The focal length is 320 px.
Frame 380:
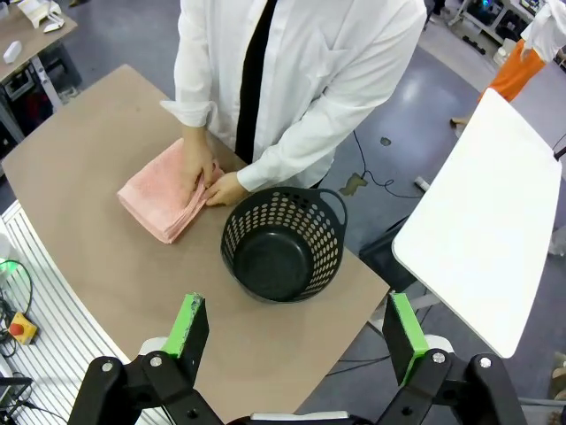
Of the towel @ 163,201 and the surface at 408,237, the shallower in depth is the towel @ 163,201.
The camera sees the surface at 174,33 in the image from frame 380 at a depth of 233.8cm.
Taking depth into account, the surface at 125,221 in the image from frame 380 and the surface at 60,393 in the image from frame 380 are 58.0cm apart.
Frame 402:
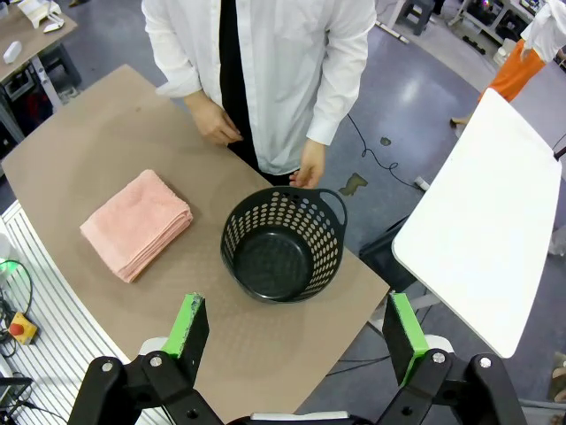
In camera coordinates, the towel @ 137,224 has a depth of 73.2cm.
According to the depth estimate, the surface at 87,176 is 81.6cm from the camera.
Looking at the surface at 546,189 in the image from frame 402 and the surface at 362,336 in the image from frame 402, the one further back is the surface at 362,336 in the image from frame 402.
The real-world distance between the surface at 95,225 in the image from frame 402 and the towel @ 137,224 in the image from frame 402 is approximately 11.4cm.
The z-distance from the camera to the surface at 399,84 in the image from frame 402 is 249.9cm.
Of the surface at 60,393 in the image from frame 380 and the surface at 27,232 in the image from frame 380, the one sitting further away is the surface at 27,232 in the image from frame 380.
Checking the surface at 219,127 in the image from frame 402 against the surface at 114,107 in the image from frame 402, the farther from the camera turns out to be the surface at 114,107 in the image from frame 402.
